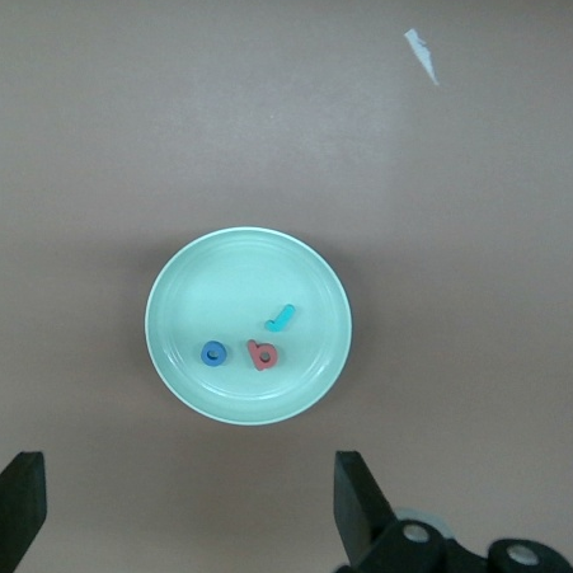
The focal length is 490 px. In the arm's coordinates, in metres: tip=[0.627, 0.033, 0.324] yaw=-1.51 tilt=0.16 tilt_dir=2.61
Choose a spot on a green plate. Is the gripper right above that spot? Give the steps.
Green plate: pixel (228, 282)
Spot straight below the gripper: (241, 266)
Error right in the picture ~ -0.013 m
Error up in the picture ~ -0.016 m
Picture right, in the arm's axes = (cos(yaw), sin(yaw)) = (cos(-1.51), sin(-1.51)) = (0.061, -0.998)
Picture up, in the arm's axes = (-sin(yaw), cos(yaw)) = (0.998, 0.061)
Move = error right * picture right + error up * picture up = -0.013 * (0.061, -0.998) + (-0.016) * (0.998, 0.061) = (-0.017, 0.012) m
Goal = tip + move = (0.627, 0.033) + (-0.017, 0.012) = (0.610, 0.045) m
Length of the move = sqrt((-0.017)**2 + 0.012**2) = 0.021 m
Lined up (within 0.02 m)? 0.021 >= 0.02, so no
